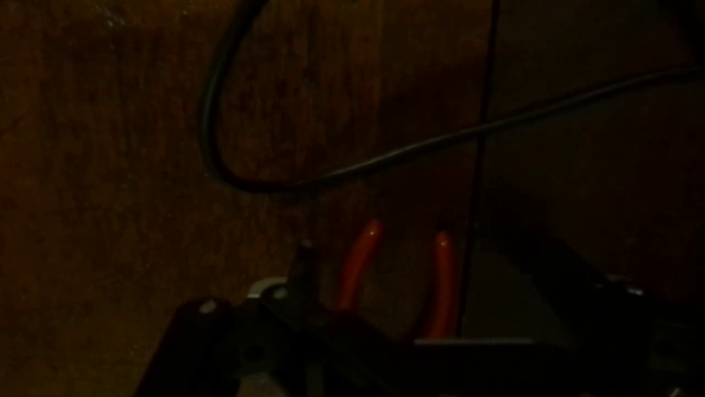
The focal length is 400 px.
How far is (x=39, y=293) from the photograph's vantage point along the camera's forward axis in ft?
0.572

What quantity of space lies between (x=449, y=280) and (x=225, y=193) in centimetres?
9.6

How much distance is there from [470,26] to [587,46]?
4.2 centimetres

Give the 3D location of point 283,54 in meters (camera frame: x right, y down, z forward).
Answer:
(-0.025, -0.052, 0.143)

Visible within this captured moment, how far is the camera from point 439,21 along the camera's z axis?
139mm

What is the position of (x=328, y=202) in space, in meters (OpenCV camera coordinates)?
(-0.010, 0.000, 0.158)

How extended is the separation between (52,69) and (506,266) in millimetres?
188

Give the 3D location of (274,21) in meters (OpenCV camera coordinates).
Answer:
(-0.028, -0.062, 0.140)

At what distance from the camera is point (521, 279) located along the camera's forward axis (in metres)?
0.167

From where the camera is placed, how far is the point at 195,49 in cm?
14.3

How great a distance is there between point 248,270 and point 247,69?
0.079 metres

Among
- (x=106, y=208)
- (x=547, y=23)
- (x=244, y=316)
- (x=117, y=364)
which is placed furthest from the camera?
(x=117, y=364)

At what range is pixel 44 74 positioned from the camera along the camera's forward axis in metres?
0.147

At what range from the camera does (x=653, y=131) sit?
0.492 feet

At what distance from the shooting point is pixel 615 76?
5.68 inches

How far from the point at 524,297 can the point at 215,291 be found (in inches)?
5.11

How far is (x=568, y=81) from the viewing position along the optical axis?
0.475 feet

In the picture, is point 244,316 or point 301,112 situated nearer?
point 244,316

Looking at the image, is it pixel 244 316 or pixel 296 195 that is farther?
pixel 296 195

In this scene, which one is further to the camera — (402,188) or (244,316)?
(402,188)

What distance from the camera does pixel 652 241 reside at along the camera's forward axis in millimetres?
163

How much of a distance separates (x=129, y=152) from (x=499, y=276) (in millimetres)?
154

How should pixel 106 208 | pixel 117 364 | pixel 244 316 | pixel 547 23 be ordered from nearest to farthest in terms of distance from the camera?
1. pixel 244 316
2. pixel 547 23
3. pixel 106 208
4. pixel 117 364
